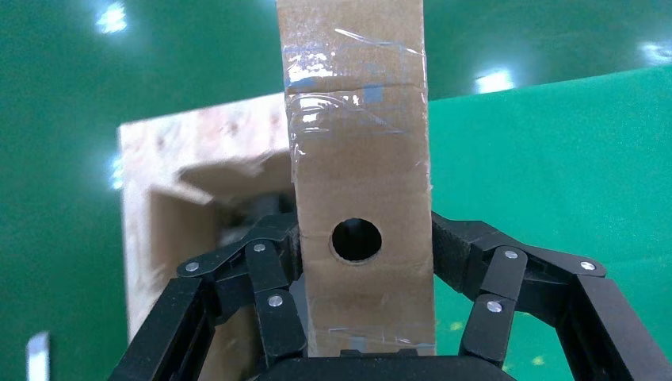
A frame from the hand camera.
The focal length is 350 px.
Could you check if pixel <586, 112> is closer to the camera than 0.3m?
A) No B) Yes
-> A) No
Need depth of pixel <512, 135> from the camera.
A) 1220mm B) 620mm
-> B) 620mm
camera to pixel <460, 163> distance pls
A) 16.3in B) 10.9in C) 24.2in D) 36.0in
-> C) 24.2in
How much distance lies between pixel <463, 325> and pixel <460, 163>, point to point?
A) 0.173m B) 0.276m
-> B) 0.276m
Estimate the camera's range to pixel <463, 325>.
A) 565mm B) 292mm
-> A) 565mm
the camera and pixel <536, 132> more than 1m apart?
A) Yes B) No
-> B) No
